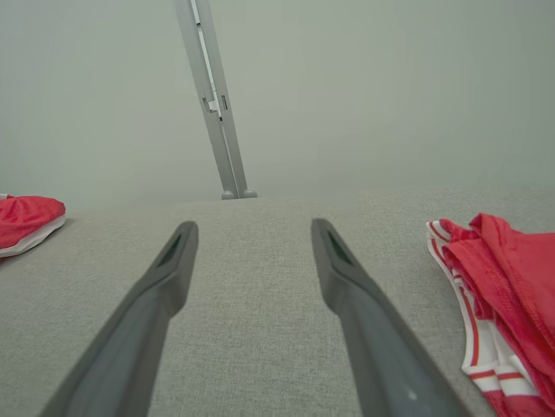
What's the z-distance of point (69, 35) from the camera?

About 663 millimeters

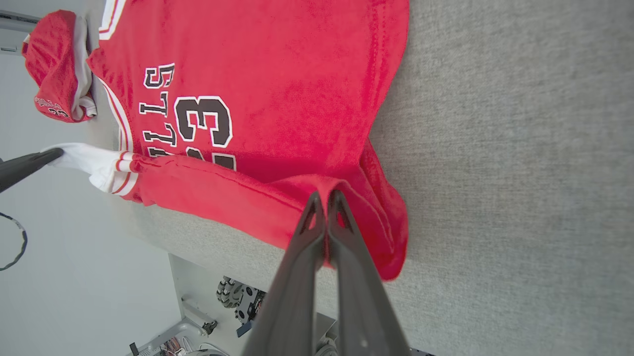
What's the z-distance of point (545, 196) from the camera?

About 109 millimeters

